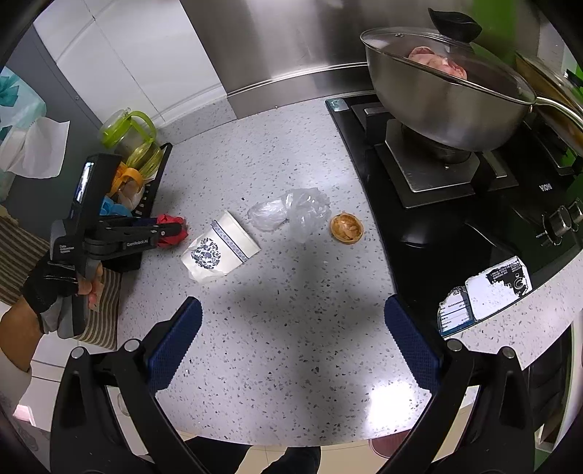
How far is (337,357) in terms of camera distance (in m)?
0.193

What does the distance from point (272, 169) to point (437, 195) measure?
0.231 m

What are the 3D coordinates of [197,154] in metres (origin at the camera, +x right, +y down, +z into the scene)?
(-0.183, -0.161, 0.392)

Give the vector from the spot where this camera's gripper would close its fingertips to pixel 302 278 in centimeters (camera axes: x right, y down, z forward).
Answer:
(1.2, 0.8, 10.9)

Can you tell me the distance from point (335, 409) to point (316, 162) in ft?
1.007

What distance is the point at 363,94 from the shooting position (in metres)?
0.352

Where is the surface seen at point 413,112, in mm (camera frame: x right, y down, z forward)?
(123, -124, 175)

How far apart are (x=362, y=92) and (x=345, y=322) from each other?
41.6 cm

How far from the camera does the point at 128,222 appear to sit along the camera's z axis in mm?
247

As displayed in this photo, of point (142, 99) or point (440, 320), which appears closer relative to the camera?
point (440, 320)

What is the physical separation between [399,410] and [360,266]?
162 mm

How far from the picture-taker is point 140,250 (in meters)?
0.199

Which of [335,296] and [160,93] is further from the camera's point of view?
[160,93]

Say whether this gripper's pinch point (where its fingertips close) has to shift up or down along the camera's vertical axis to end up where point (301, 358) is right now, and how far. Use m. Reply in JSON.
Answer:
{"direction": "down", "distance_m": 0.085}

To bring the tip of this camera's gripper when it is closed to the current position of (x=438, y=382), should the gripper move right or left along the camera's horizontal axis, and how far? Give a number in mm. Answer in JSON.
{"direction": "right", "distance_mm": 49}

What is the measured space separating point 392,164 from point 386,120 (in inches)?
2.38

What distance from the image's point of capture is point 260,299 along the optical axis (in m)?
0.238

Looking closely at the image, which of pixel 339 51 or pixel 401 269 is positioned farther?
pixel 339 51

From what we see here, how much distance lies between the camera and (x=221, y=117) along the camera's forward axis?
0.404 m

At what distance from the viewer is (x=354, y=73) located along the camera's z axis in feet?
1.108

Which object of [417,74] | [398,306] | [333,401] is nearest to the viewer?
[398,306]

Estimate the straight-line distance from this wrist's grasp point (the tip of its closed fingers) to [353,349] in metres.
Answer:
0.114

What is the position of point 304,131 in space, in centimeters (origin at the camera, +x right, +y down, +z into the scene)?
(2.3, -17.4, 34.4)

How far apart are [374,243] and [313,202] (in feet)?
0.268

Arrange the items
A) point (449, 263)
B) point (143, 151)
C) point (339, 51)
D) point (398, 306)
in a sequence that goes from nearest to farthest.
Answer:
1. point (398, 306)
2. point (449, 263)
3. point (339, 51)
4. point (143, 151)

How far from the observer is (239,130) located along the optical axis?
15.41 inches

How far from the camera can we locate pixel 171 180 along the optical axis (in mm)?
378
